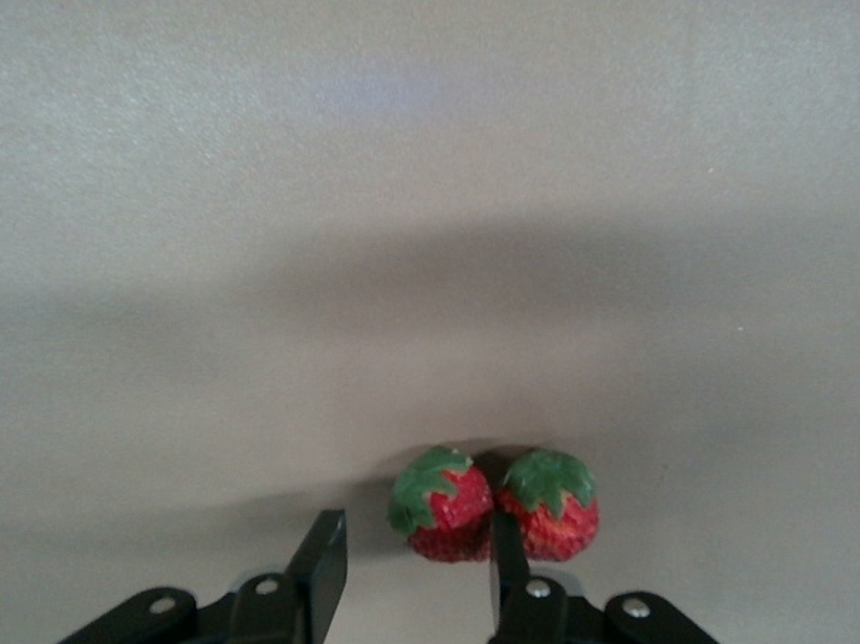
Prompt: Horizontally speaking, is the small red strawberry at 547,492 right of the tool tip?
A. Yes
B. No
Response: A

